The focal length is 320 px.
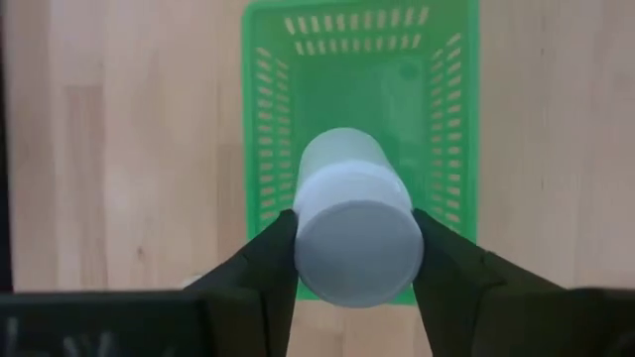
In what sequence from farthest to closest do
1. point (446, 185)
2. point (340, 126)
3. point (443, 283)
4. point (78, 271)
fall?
1. point (78, 271)
2. point (340, 126)
3. point (446, 185)
4. point (443, 283)

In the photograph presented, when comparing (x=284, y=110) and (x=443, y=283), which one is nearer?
(x=443, y=283)

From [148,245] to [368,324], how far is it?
0.178 metres

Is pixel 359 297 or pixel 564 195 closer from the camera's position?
pixel 359 297

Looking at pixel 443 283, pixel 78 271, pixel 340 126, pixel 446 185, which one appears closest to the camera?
pixel 443 283

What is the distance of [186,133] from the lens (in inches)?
9.35

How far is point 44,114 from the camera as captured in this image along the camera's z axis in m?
0.260

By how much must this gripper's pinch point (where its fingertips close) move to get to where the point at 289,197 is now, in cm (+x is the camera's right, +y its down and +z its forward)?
(-2.9, -0.6, 9.9)

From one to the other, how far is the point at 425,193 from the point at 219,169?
14.5 cm

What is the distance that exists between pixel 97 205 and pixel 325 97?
0.202 metres

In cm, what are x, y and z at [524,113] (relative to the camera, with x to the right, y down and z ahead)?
(12.8, -4.0, 19.7)

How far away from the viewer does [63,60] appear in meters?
0.253

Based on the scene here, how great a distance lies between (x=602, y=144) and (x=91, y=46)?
361 mm

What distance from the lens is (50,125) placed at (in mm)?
259

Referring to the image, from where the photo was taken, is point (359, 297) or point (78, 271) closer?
point (359, 297)

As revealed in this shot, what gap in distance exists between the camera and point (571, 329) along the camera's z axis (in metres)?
0.040

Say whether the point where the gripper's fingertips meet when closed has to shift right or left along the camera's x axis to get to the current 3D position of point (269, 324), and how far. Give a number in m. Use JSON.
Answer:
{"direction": "left", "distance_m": 0.021}

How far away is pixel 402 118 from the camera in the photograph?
209 mm

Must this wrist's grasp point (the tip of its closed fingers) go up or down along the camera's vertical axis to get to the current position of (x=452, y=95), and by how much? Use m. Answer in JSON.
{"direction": "up", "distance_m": 0.065}

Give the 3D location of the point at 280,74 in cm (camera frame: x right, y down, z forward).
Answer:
(-2.4, -6.6, 20.4)

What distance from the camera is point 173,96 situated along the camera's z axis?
23.7 cm

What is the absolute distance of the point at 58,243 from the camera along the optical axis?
0.265 meters

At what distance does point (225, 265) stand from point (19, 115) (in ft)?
1.013

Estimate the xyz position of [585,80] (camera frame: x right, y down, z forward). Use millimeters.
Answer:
(160, -58, 190)

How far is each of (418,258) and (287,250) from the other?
0.035 meters

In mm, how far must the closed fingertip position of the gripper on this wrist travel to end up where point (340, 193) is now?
24

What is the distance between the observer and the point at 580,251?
0.198 m
